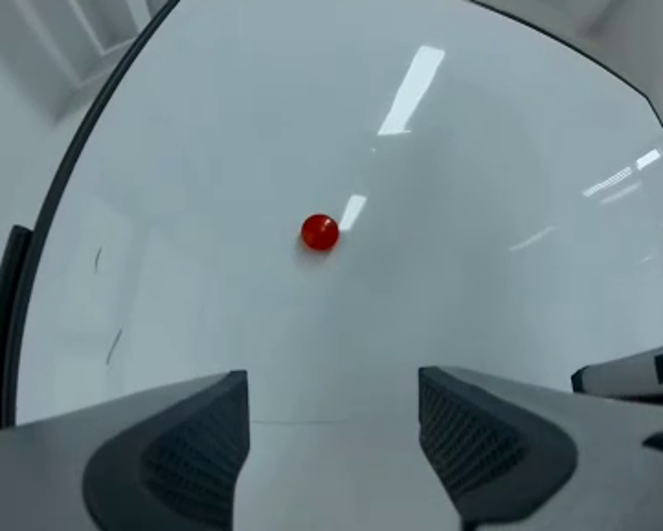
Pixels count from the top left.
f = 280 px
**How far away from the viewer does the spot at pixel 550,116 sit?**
12.4 inches

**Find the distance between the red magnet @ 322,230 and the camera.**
8.5 inches

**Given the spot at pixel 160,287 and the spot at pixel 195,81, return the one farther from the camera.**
the spot at pixel 195,81

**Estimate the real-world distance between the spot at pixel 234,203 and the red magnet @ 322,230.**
3.2 inches

